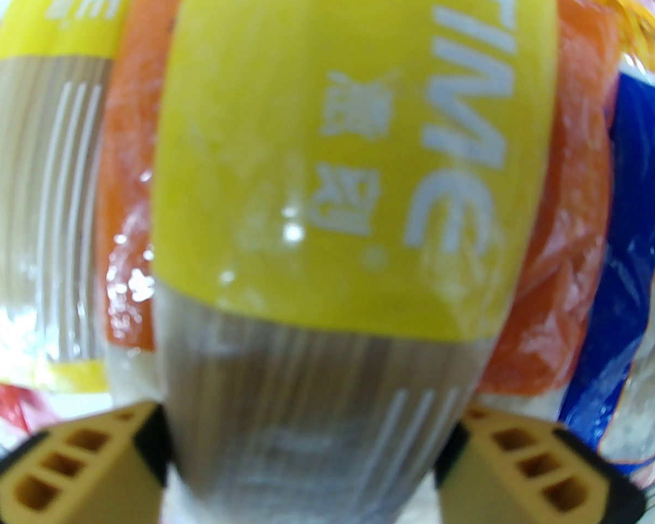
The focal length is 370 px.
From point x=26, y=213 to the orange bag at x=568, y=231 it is 0.161m.
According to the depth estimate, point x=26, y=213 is 0.087m from the camera.
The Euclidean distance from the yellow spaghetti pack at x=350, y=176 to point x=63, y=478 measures 0.075m.
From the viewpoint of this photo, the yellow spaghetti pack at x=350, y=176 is 0.051m away.
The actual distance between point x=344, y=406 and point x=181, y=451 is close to 0.044m.
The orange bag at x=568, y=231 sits 0.078m from the camera.
